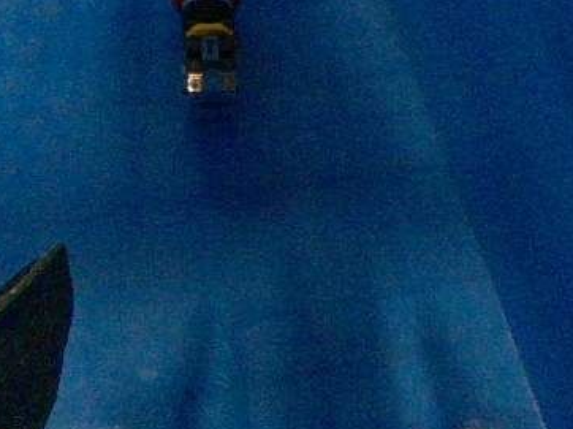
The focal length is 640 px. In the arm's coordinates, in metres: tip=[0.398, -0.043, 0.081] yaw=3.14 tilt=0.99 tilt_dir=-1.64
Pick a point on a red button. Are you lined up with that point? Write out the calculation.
Red button: pixel (208, 35)
Going straight down, the gripper lands at: (263, 384)
Gap right in the image ≈ -0.025 m
Gap up in the image ≈ 0.168 m
Image right, in the arm's axes = (cos(yaw), sin(yaw)) = (cos(3.14), sin(3.14)) = (-1.000, 0.002)
Image up, in the arm's axes = (-sin(yaw), cos(yaw)) = (-0.002, -1.000)
Move = gap right · image right + gap up · image up = -0.025 · (-1.000, 0.002) + 0.168 · (-0.002, -1.000) = (0.025, -0.168) m
New position = tip + move = (0.398, -0.043) + (0.025, -0.168) = (0.423, -0.211) m
Distance to move = √(0.025² + (-0.168)²) = 0.170 m
Lined up (within 0.02 m)? 0.170 ≥ 0.02, so no
